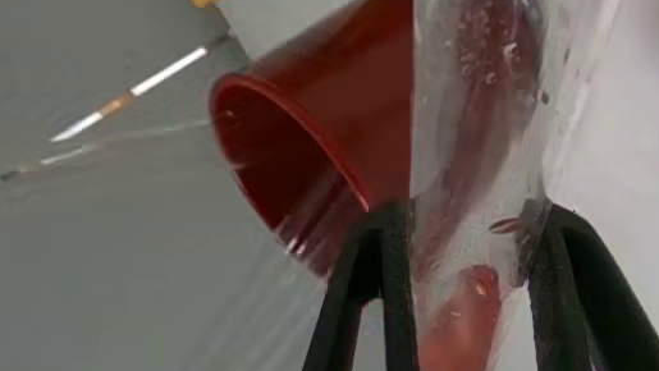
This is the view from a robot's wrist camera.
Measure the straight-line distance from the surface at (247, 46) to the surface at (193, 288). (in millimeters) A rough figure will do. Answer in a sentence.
The distance separating the surface at (247, 46) and the surface at (193, 288) is roughly 130mm.
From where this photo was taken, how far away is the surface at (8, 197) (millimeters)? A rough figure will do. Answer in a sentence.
The estimated depth of the surface at (8, 197) from the camera is 403mm.
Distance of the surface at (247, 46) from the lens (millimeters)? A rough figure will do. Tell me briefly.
The depth at the surface at (247, 46) is 443mm.
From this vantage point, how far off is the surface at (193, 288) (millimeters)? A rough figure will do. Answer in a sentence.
From the viewpoint of this photo, the surface at (193, 288) is 441mm away.
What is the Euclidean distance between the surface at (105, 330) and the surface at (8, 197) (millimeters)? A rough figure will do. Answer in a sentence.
As the crow flies, the surface at (105, 330) to the surface at (8, 197) is 79mm.
